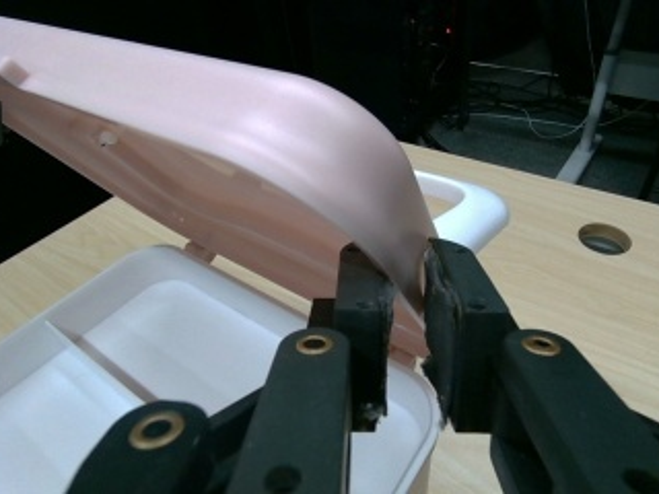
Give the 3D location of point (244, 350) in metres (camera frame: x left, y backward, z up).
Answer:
(0.048, -0.258, -0.059)

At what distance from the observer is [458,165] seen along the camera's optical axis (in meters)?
0.560

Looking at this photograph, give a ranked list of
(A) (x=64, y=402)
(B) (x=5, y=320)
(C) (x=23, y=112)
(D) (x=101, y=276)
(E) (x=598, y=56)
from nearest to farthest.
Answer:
1. (C) (x=23, y=112)
2. (A) (x=64, y=402)
3. (D) (x=101, y=276)
4. (B) (x=5, y=320)
5. (E) (x=598, y=56)

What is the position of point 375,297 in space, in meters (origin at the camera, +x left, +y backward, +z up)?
(-0.009, -0.082, -0.009)

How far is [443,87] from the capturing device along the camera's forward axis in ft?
6.414

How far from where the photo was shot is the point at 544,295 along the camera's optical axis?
1.266ft

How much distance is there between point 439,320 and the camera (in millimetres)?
84

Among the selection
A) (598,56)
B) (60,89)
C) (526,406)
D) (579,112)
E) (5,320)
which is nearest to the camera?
(526,406)

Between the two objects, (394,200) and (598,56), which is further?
(598,56)

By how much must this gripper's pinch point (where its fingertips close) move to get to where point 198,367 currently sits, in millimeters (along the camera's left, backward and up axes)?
(89, -142, -60)

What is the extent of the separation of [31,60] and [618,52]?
171.1cm

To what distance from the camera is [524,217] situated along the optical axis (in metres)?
0.469

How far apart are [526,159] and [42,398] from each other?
1.767m

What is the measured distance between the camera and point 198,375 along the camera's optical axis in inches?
9.84

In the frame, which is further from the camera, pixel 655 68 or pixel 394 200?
pixel 655 68

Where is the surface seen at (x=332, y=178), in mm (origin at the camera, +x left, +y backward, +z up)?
(-1, -82, 13)

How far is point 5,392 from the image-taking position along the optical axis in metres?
0.254

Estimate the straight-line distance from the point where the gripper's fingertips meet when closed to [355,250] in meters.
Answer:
0.014

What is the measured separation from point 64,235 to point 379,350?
0.561 m

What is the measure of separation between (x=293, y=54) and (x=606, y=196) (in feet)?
4.759

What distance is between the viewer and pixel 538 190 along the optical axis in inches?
19.74

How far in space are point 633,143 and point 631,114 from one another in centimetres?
12.7

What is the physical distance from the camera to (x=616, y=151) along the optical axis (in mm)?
1658

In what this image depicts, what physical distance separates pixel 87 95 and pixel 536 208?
0.466m

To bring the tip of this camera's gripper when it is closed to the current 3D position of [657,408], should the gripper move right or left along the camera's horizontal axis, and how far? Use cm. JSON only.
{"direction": "right", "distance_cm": 21.5}

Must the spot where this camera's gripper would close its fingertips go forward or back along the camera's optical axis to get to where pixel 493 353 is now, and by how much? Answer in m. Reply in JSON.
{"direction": "back", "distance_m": 0.038}

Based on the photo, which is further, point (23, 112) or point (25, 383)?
point (25, 383)
